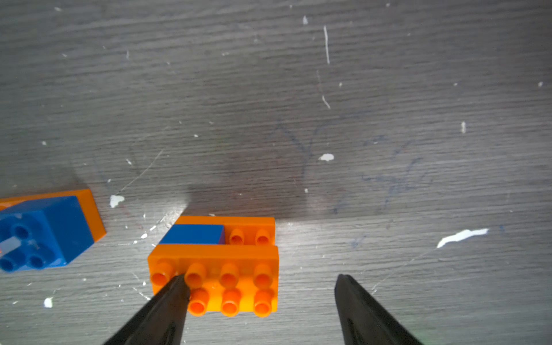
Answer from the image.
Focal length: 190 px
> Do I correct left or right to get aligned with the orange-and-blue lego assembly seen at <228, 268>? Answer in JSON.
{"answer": "left"}
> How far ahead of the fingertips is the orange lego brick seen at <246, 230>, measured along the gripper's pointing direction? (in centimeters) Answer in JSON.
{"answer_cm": 2.2}
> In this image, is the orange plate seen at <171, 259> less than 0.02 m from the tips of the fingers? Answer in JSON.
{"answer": false}
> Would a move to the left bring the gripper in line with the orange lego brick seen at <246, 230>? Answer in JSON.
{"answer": true}
